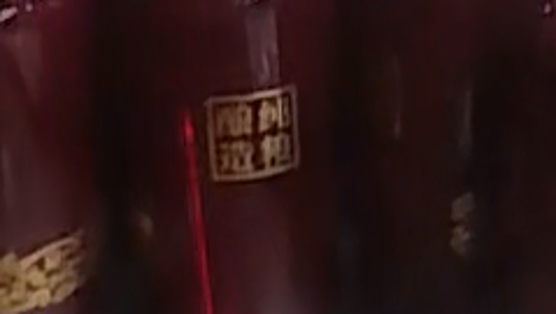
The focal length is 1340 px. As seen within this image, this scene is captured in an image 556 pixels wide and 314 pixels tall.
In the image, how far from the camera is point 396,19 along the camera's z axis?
484 mm

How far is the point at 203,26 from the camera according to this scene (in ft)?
1.66

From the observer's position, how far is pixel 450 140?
54.4cm

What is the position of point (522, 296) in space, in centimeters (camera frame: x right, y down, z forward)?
(9.0, 5.1, 49.0)

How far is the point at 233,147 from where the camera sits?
1.492 feet

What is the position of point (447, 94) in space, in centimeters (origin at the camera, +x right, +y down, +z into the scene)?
(6.7, -2.5, 52.3)

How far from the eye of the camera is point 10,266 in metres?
0.46

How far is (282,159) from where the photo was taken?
18.41 inches

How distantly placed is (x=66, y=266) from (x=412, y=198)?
165 mm

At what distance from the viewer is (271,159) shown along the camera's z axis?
1.529 ft

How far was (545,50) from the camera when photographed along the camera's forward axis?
42.4cm

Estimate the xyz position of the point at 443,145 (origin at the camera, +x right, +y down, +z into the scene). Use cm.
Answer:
(6.7, -0.5, 54.5)

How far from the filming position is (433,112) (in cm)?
53.4
